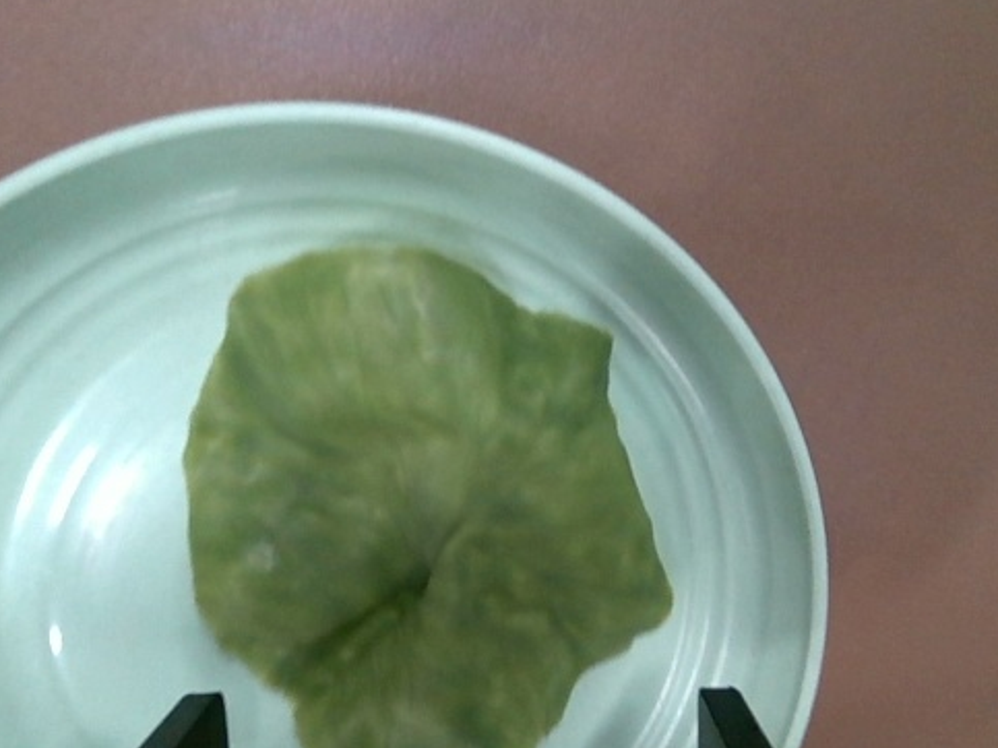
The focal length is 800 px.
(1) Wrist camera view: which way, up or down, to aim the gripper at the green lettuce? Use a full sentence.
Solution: For the fingers to point right at the green lettuce, the wrist-cam view says move up.
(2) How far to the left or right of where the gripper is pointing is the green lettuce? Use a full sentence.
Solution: The left/right displacement of the green lettuce relative to the tool tip is 0.8 centimetres to the left.
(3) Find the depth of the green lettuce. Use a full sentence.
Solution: The green lettuce has a depth from the camera of 15.6 centimetres.
